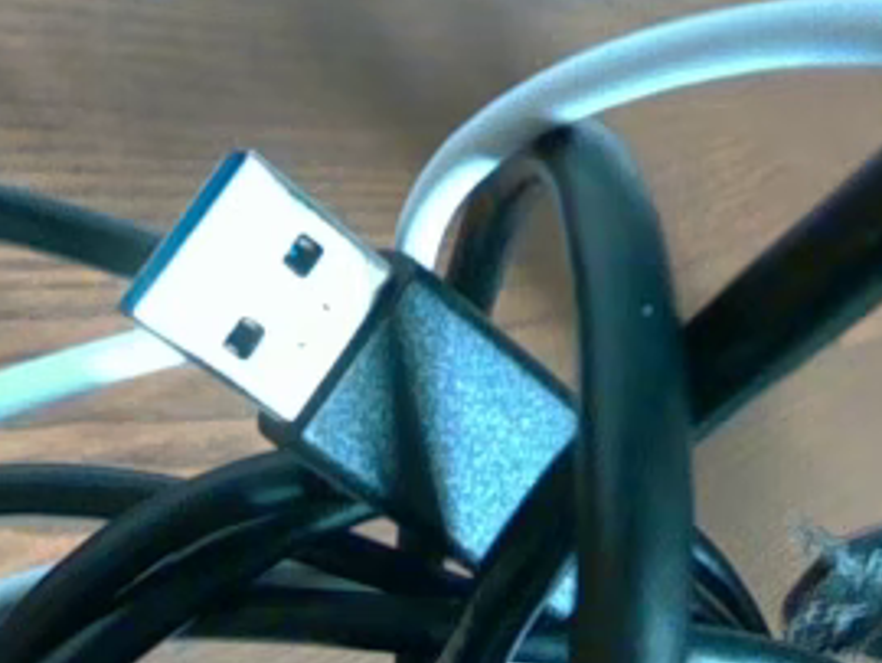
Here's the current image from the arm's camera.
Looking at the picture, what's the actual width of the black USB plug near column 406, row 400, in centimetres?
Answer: 1.8 centimetres.
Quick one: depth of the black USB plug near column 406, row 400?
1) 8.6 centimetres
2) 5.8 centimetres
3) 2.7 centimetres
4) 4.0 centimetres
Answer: 1)
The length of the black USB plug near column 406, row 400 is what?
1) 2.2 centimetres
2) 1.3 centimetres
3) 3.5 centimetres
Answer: 3)
